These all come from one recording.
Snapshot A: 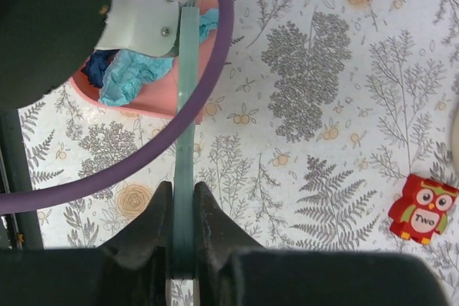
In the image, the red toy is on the right.
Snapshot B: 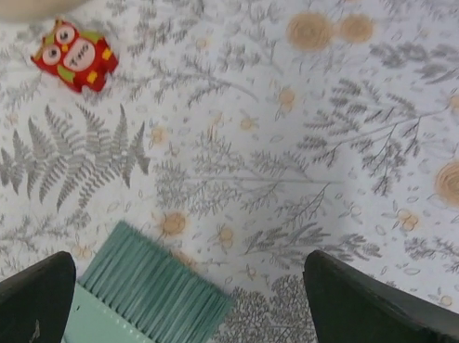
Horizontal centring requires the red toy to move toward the right.
